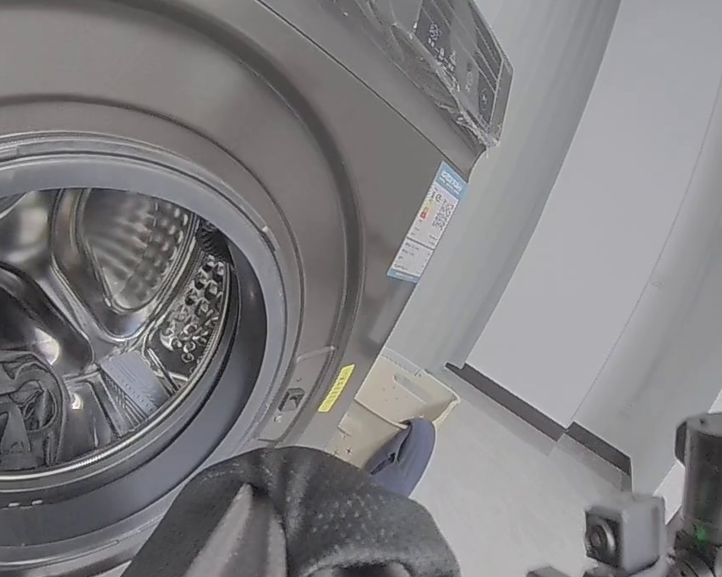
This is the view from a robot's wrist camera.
How much extra depth does the point at <318, 422> have over the point at <390, 122>? Use a full sentence.
Along the optical axis, the point at <318, 422> lies beyond the point at <390, 122> by 14 centimeters.
For my depth test, please say which of the point at <497, 73> and the point at <631, 433> is the farther object. Use a full sentence.
Seen from the camera, of the point at <497, 73> and the point at <631, 433> the further one is the point at <631, 433>.
Would you say the point at <495, 411> lies more than 500 centimeters from where the camera is? Yes or no?
no
What's the distance between the point at <318, 422> and the point at <557, 135>? Use a full sentence.
The straight-line distance between the point at <318, 422> and the point at <557, 135> is 230 centimeters.
So is the point at <557, 135> further from the camera than 130 centimeters, would you say? Yes or no?
yes
Guess how far the point at <588, 71> is from the lens. Use a full sentence.
Measured from the camera, the point at <588, 71> is 225 centimeters away.
